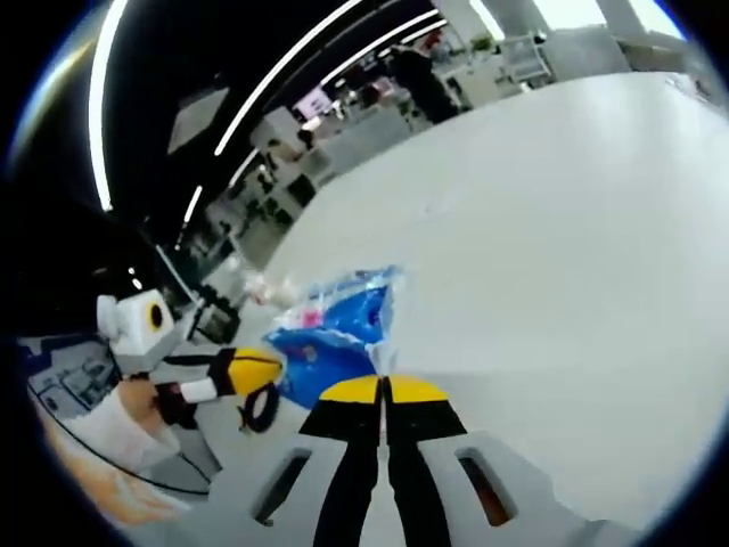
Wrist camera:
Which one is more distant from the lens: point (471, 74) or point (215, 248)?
Probably point (215, 248).

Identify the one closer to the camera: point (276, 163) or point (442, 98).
The nearer one is point (442, 98).

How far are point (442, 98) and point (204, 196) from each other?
Roughly 4.69 m in a straight line.

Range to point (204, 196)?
Estimated at 3.95 m.

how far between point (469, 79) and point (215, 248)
roughly 5.43 m

